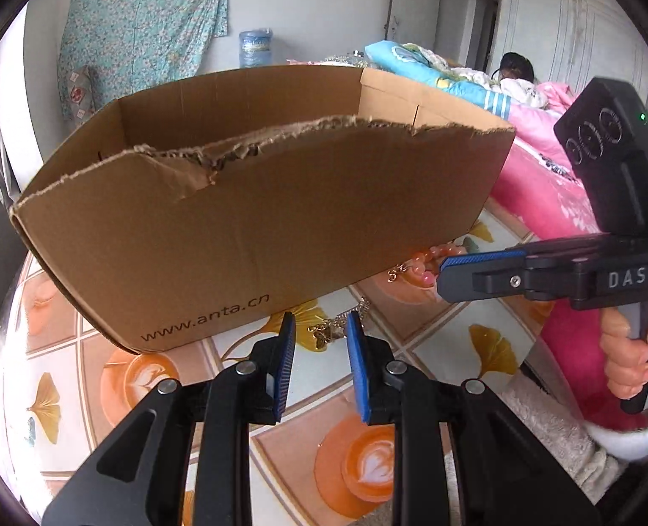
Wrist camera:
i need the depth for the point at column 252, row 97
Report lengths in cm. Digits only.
24.3
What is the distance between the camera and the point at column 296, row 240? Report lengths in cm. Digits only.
11.9
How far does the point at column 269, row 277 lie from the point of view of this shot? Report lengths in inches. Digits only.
5.1
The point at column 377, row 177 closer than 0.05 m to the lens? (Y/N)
N
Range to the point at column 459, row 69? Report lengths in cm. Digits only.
83.8
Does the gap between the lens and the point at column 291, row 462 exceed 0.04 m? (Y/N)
Y
